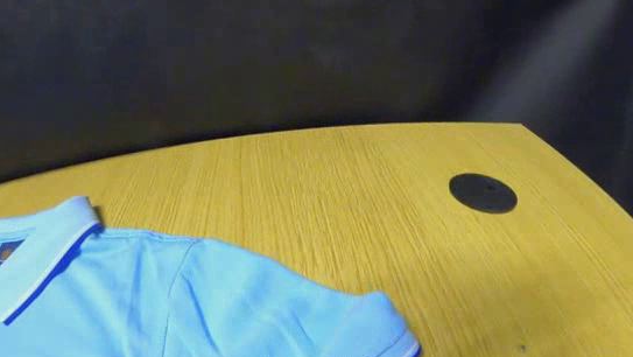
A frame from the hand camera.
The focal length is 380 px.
Subtracting the depth of pixel (89,124) from that of pixel (433,60) gives 0.048 meters.
